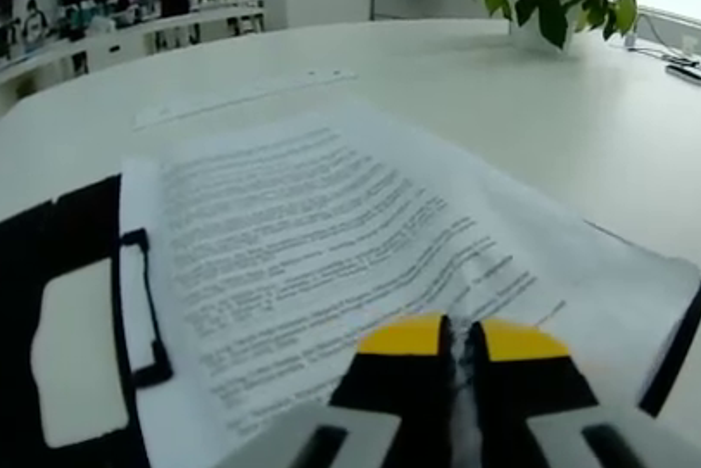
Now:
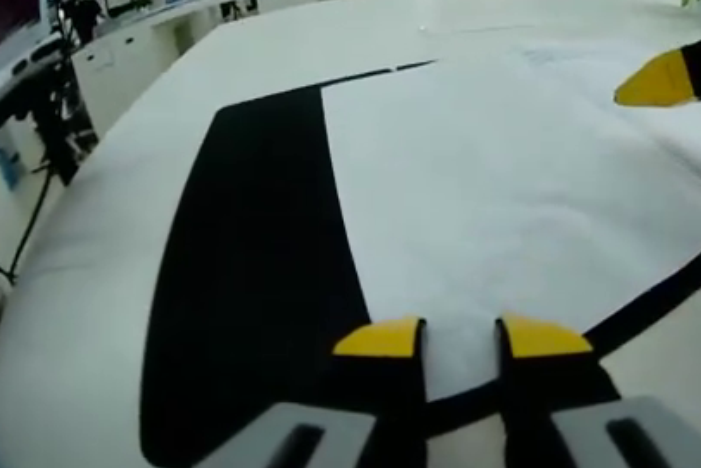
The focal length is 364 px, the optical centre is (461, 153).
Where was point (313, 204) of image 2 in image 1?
out of view
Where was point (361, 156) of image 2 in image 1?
out of view
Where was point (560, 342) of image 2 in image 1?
on the gripper
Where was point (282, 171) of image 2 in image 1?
out of view
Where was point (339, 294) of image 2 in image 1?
out of view
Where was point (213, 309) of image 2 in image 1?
out of view
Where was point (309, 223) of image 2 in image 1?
out of view
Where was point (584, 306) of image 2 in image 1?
out of view
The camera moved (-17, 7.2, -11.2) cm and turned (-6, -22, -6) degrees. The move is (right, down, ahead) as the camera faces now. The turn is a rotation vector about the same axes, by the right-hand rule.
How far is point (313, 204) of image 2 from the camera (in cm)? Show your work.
In image 1: out of view, so can't triangulate
Depth ≈ 18.3 cm
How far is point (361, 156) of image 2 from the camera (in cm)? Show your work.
In image 1: out of view, so can't triangulate
Depth ≈ 21.9 cm
